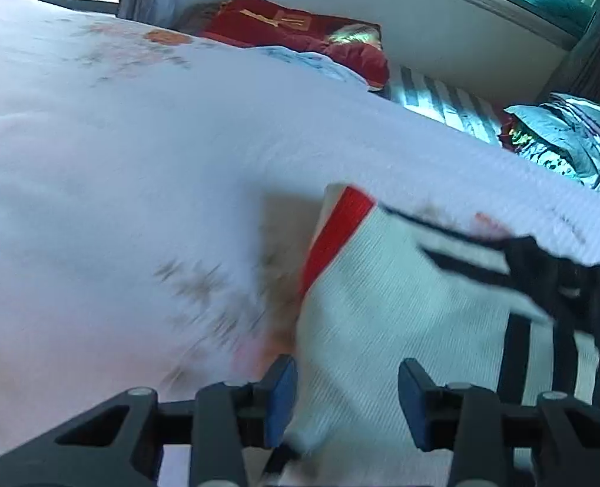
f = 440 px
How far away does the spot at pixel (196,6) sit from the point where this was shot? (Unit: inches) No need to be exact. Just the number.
64

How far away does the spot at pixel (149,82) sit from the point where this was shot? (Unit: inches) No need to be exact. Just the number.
15

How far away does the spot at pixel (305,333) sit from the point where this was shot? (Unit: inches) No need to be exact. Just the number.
9

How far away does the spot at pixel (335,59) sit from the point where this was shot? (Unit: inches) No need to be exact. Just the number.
51

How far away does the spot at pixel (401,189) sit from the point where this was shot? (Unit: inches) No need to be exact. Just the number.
15

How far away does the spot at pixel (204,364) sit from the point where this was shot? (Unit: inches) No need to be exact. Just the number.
8

